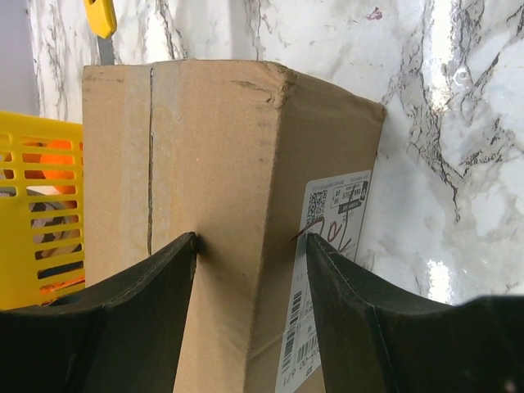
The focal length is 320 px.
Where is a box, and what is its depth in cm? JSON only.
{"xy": [248, 155], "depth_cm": 12.3}
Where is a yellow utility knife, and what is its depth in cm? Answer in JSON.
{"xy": [97, 20], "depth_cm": 17.9}
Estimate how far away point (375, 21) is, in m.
0.187
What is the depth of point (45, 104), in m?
0.534
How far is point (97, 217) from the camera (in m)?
0.223
